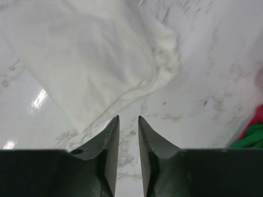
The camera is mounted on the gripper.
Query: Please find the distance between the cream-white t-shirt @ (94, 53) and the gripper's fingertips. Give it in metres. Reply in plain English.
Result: The gap from the gripper tips to the cream-white t-shirt @ (94, 53) is around 0.158 m.
